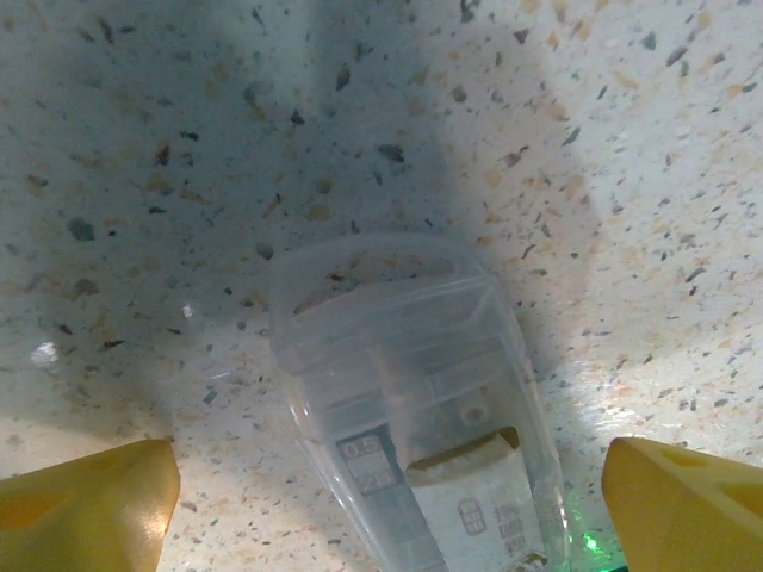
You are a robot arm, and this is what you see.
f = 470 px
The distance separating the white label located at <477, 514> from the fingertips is 2 centimetres.
